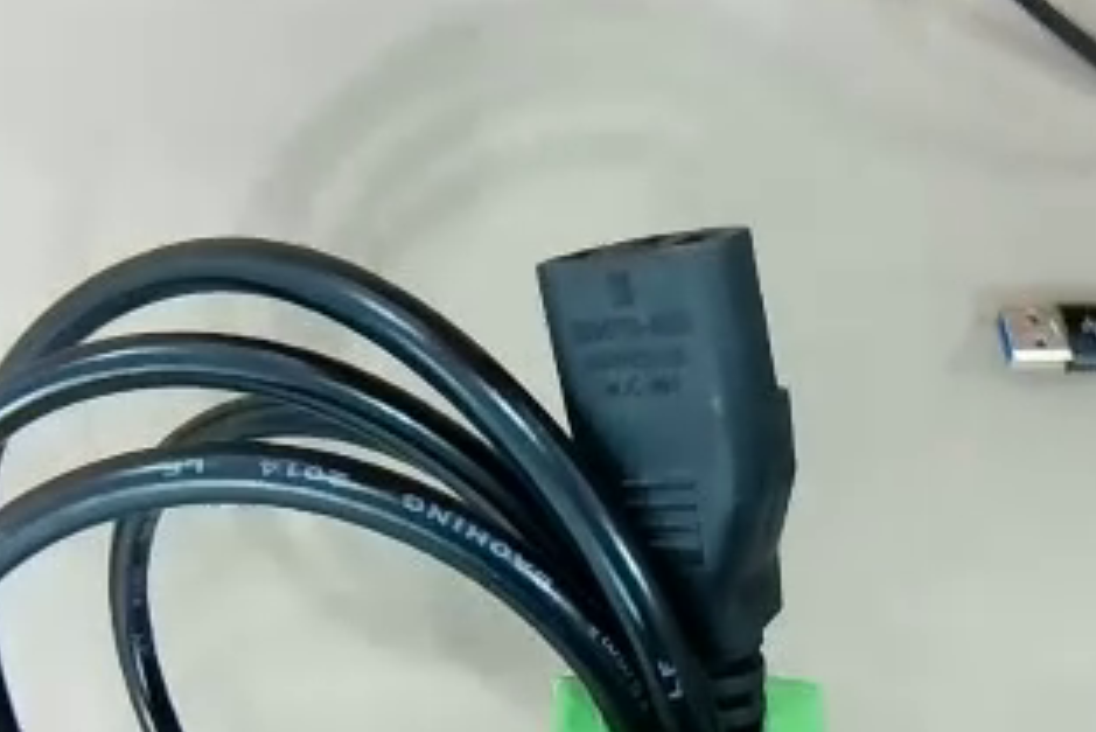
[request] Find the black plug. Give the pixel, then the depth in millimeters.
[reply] 656,401, 126 mm
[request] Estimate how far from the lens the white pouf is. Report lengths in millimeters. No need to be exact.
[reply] white pouf not found
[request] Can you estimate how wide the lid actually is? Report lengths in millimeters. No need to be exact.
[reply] not in frame
